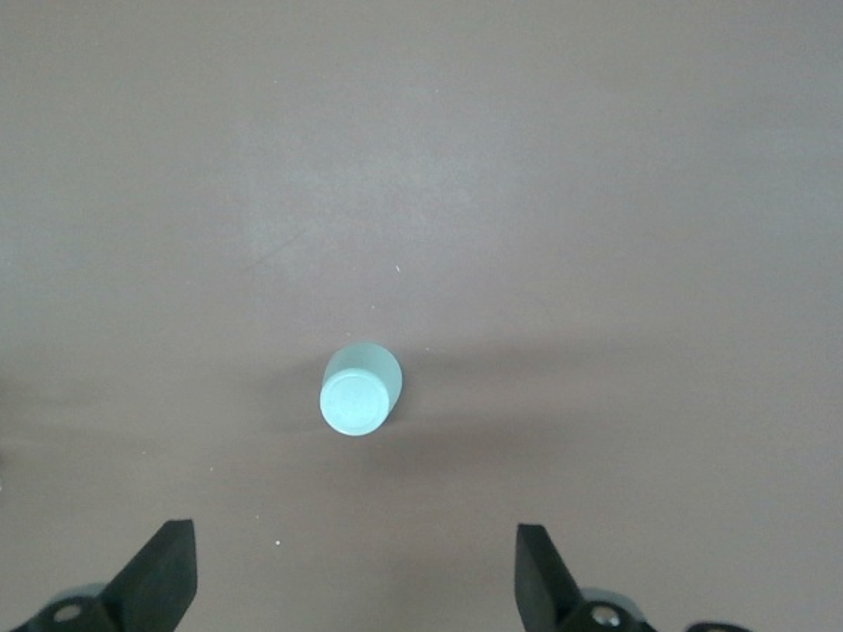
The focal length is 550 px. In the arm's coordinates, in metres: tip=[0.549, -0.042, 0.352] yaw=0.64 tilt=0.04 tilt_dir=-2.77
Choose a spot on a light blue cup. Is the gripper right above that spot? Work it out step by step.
Light blue cup: at (363, 375)
Where the gripper would land: (394, 366)
Error right in the image ≈ -0.023 m
Error up in the image ≈ 0.003 m
Image right, in the arm's axes = (cos(yaw), sin(yaw)) = (cos(0.64), sin(0.64)) = (0.802, 0.597)
Image up, in the arm's axes = (-sin(yaw), cos(yaw)) = (-0.597, 0.802)
Move = error right * image right + error up * image up = -0.023 * (0.802, 0.597) + 0.003 * (-0.597, 0.802) = (-0.020, -0.011) m
Target = tip + move = (0.549, -0.042) + (-0.020, -0.011) = (0.529, -0.053) m
Distance to move = sqrt((-0.020)^2 + (-0.011)^2) = 0.023 m
Lined up (within 0.02 m)? 0.023 >= 0.02, so no
